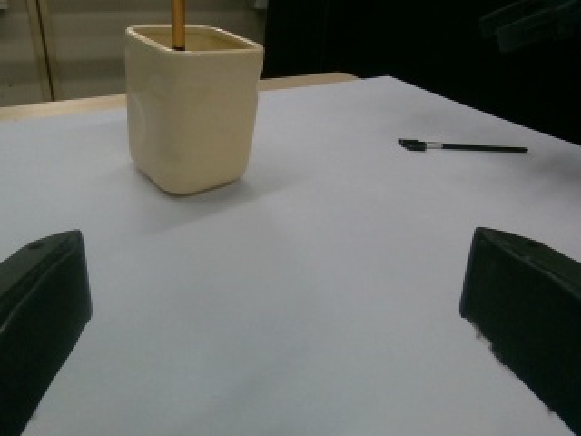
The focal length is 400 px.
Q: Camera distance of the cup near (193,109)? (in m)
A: 0.265 m
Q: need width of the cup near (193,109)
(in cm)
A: 9.8 cm
